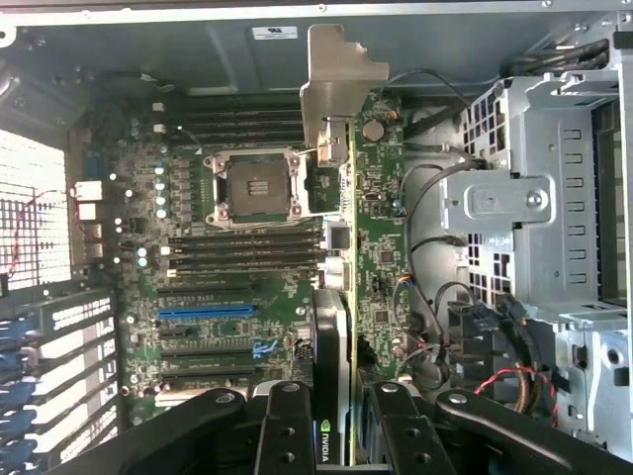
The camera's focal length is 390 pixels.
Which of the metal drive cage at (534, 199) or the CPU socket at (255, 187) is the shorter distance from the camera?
The metal drive cage.

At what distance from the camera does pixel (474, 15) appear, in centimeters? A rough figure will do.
25 cm.

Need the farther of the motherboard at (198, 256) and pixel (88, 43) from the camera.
The motherboard at (198, 256).

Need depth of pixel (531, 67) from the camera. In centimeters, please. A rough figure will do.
31 cm.

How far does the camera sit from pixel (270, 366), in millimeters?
380 mm.

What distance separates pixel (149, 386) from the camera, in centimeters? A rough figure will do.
38 cm.

